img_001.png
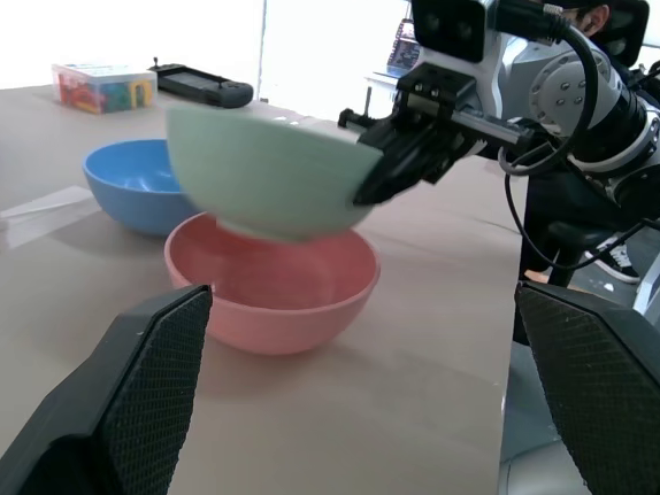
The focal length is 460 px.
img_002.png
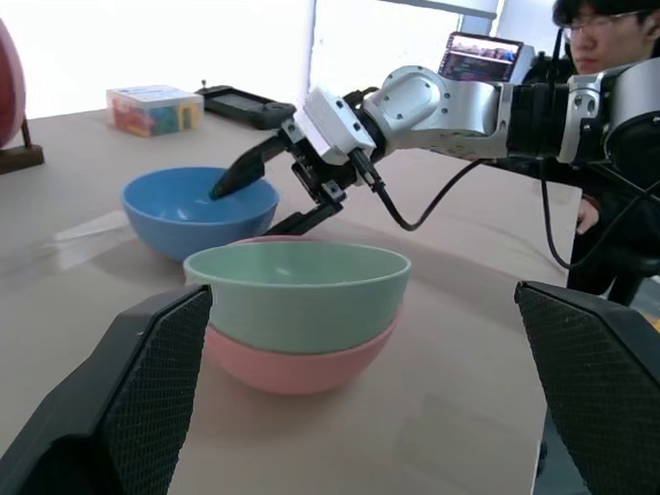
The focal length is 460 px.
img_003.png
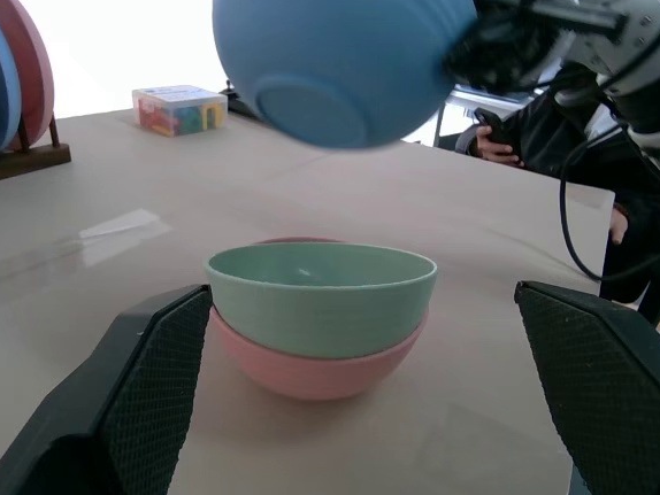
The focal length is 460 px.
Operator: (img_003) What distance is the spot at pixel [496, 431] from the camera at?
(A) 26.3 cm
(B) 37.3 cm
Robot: A
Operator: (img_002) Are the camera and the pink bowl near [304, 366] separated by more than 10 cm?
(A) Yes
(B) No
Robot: A
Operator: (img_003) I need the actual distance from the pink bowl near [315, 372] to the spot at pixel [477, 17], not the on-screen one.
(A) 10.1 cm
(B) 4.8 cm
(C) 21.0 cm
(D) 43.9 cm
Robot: C
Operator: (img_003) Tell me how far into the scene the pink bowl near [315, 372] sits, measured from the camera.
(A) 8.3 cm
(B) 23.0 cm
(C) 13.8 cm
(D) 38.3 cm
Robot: B
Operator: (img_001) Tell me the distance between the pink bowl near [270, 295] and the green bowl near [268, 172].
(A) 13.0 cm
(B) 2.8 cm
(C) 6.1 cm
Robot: A
